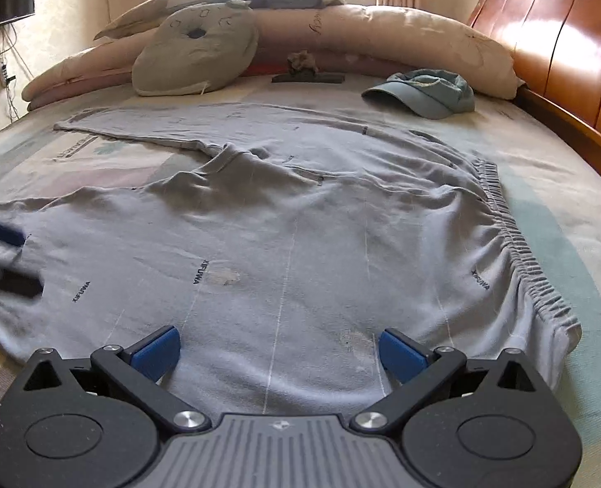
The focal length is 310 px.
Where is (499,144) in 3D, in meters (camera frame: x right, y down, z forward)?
(0.314, -0.159, 0.395)

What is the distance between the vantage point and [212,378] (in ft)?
0.423

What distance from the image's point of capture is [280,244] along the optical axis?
201 millimetres

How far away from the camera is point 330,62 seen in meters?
0.735

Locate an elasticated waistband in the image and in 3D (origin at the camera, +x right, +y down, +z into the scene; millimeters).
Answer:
[521,254], at (156, 5, 177)

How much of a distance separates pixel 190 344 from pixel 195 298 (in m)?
0.031

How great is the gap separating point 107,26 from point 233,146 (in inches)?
44.39

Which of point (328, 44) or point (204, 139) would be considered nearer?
point (204, 139)

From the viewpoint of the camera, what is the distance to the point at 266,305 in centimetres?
16.4

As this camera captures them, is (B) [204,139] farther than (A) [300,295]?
Yes

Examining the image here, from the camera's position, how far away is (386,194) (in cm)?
23.7

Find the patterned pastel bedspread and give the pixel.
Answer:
[574, 206]

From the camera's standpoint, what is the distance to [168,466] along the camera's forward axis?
41 millimetres

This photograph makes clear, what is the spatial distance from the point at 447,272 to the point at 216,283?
0.140 metres

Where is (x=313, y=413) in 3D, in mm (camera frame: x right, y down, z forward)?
(6, 72, 117)

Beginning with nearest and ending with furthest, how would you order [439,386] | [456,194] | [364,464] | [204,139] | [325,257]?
[364,464] < [439,386] < [325,257] < [456,194] < [204,139]

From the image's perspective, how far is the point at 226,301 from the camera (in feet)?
0.541

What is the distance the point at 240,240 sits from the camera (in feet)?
0.667

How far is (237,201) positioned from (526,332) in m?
0.217
